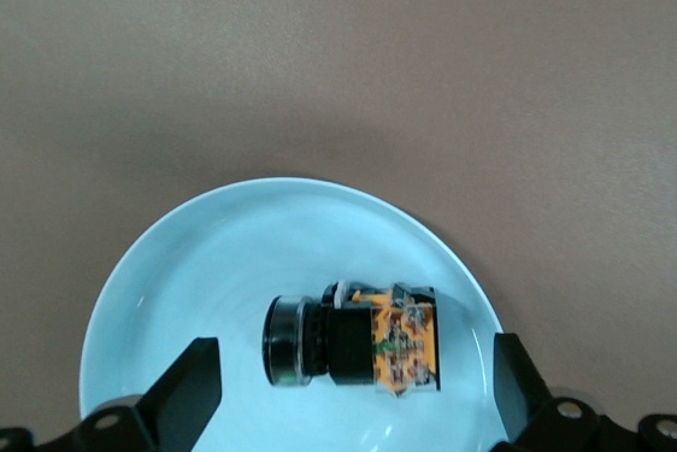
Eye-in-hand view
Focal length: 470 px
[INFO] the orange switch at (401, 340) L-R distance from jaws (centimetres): 1.5 right
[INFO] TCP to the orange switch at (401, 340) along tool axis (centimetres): 1.3
